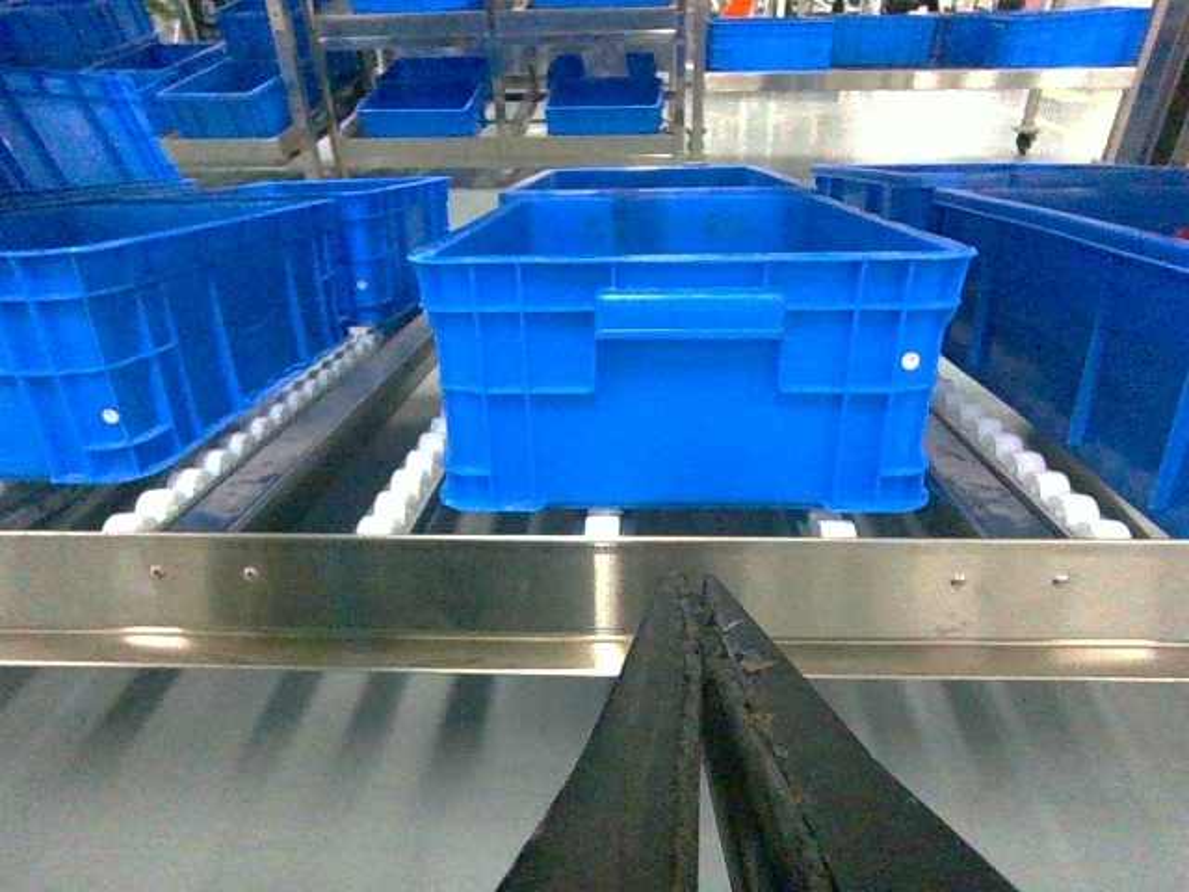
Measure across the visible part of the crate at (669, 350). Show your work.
Physical size ≈ 29.1 cm
Endpoints: (439, 350), (939, 350)
Apparent size = 939 - 439 = 500 px
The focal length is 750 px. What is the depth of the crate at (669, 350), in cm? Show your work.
Distance = focal length * physical size / apparent size = 750 * 29.1 / 500 = 43.6 cm
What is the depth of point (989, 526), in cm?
42.6
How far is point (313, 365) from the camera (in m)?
0.78
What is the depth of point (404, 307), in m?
0.99
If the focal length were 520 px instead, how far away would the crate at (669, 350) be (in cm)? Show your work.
Distance = focal length * physical size / apparent size = 520 * 29.1 / 500 = 30.3 cm
